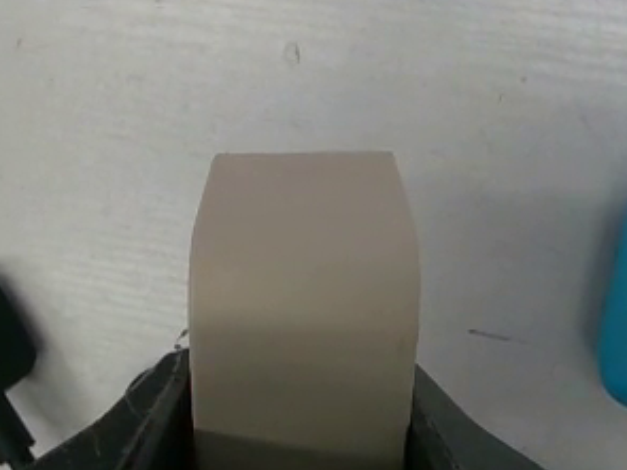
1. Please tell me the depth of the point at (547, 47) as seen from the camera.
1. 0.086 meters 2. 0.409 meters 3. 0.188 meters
3
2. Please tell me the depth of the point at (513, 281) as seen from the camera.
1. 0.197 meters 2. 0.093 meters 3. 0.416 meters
1
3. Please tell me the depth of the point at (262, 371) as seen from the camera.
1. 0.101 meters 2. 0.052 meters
1
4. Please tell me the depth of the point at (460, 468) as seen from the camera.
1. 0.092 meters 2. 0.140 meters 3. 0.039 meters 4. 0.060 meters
1
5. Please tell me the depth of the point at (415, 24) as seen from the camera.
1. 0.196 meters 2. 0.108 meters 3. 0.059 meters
1
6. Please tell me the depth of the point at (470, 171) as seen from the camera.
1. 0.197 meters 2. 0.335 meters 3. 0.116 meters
1
